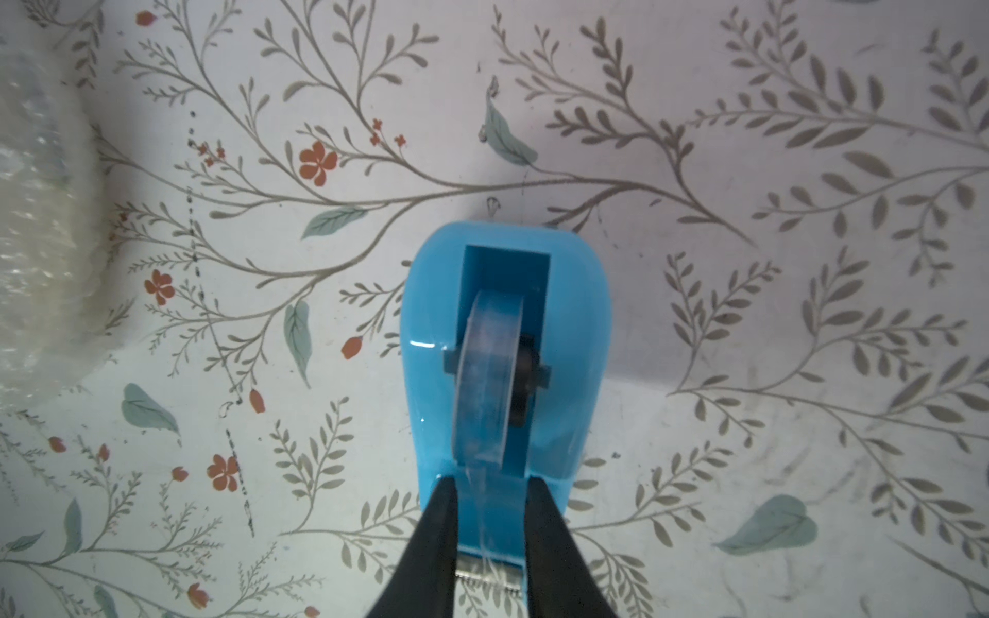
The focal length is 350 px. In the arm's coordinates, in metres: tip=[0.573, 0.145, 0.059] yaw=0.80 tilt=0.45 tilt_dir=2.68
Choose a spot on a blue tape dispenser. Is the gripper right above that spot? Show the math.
Blue tape dispenser: pixel (575, 348)
Going straight down, the gripper lands at: (507, 441)
Error right in the image ≈ 0.021 m
Error up in the image ≈ 0.041 m
Image right, in the arm's axes = (cos(yaw), sin(yaw)) = (cos(0.80), sin(0.80)) = (0.697, 0.717)
Image up, in the arm's axes = (-sin(yaw), cos(yaw)) = (-0.717, 0.697)
Move = error right * image right + error up * image up = 0.021 * (0.697, 0.717) + 0.041 * (-0.717, 0.697) = (-0.015, 0.044) m
New position = tip + move = (0.573, 0.145) + (-0.015, 0.044) = (0.558, 0.189) m
Length of the move = sqrt((-0.015)^2 + 0.044^2) = 0.046 m
Lined up (within 0.02 m)? 0.046 >= 0.02, so no
